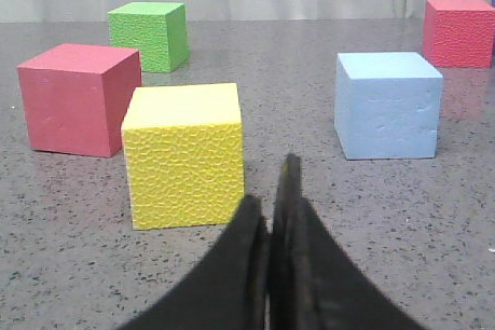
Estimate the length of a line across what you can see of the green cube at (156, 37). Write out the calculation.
Physical span ≈ 8.0 cm
Edge pixels: (110, 37), (187, 37)
Apparent span = 187 − 110 = 77 px
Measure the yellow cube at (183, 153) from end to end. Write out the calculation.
Physical span ≈ 8.0 cm
Edge pixels: (179, 86), (188, 224)
Apparent span = √((188 − 179)² + (224 − 86)²) = 138 px
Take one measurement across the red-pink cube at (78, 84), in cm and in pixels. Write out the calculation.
Physical span ≈ 8.2 cm
Edge pixels: (72, 152), (82, 44)
Apparent span = √((82 − 72)² + (152 − 44)²) = 108 px
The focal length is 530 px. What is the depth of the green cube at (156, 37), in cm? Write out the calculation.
Depth = focal length × physical span ÷ apparent span = 530 × 8.0 ÷ 77 = 55.1 cm
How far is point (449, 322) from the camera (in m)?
0.221
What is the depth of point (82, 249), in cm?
26.8
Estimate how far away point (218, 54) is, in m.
0.607
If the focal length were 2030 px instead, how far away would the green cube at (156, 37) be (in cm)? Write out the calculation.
Depth = focal length × physical span ÷ apparent span = 2030 × 8.0 ÷ 77 = 210.9 cm
